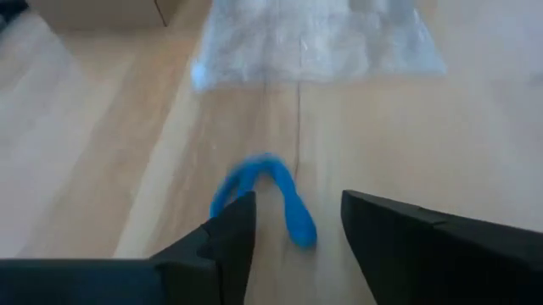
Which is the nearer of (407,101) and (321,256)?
(321,256)

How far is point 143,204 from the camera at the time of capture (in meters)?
0.13

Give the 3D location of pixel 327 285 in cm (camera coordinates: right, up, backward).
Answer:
(2.1, -5.0, -10.3)

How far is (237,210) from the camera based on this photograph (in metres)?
0.09

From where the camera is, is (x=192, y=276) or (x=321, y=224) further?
(x=321, y=224)

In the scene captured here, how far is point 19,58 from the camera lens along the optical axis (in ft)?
0.71

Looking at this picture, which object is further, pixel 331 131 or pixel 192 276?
pixel 331 131

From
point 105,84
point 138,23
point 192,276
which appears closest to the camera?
point 192,276

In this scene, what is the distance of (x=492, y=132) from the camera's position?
0.13m

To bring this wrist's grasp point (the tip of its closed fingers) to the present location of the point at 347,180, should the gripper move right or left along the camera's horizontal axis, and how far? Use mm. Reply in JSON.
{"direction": "right", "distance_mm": 24}

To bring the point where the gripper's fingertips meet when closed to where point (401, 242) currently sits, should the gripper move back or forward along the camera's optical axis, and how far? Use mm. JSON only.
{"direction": "back", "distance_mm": 42}

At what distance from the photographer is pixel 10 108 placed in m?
0.18

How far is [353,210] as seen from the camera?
0.09 m

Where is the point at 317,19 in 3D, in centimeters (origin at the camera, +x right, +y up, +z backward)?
(3.3, 10.0, -20.3)

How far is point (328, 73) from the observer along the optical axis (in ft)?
0.56

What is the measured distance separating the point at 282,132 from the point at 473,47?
0.14 metres

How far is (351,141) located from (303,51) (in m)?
0.08

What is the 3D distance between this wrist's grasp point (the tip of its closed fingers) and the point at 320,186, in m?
0.02

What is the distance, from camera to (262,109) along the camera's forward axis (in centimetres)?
15.8

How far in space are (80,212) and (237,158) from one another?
80mm

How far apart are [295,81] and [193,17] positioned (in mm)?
118

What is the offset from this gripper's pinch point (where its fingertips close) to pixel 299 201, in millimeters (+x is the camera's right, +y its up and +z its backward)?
(1, -2, -10)

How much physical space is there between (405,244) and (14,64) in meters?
0.29

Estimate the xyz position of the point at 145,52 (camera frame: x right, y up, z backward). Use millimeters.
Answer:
(-95, 75, -202)

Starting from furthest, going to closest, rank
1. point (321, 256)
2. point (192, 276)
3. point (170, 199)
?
point (170, 199), point (321, 256), point (192, 276)

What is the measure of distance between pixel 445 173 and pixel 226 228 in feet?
0.34

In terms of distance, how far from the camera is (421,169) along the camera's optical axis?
0.13 m
